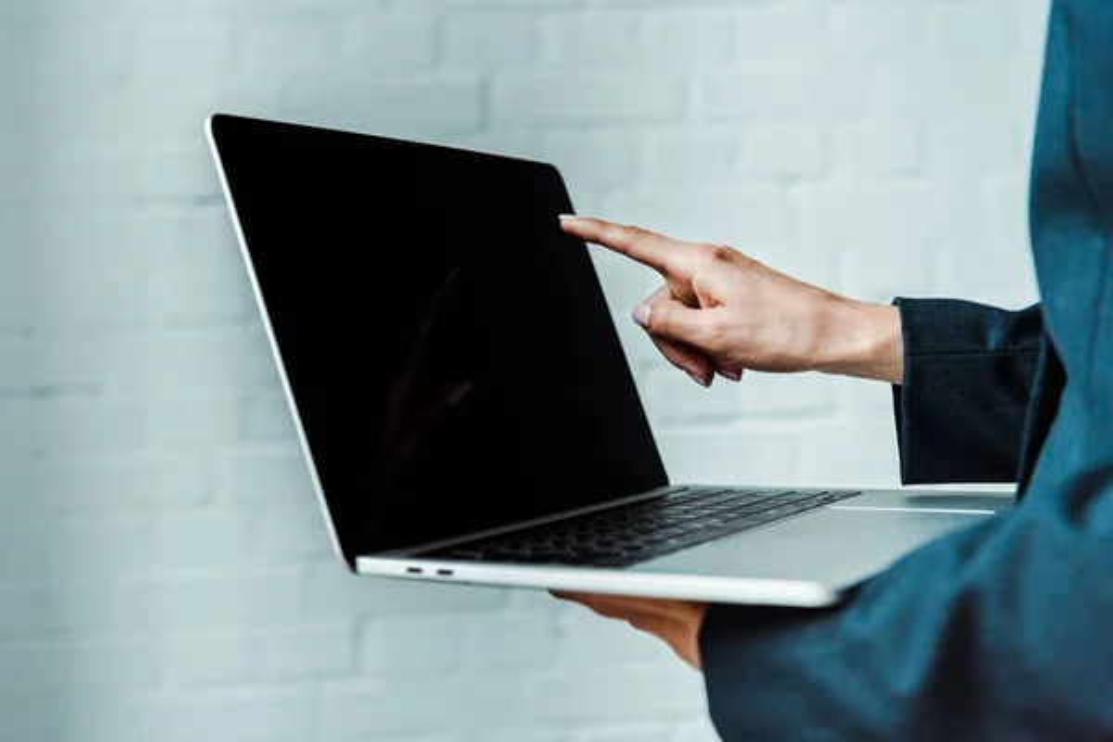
camera-nearest of point (737,357) and point (741,394) ... Point (737,357)
camera-nearest of point (1089,292) and the laptop at (507,392) ... Point (1089,292)
camera-nearest of point (1073,314) and the laptop keyboard ... Point (1073,314)
the laptop keyboard at (646,525) to the laptop at (507,392) straight line ... 12.0 cm
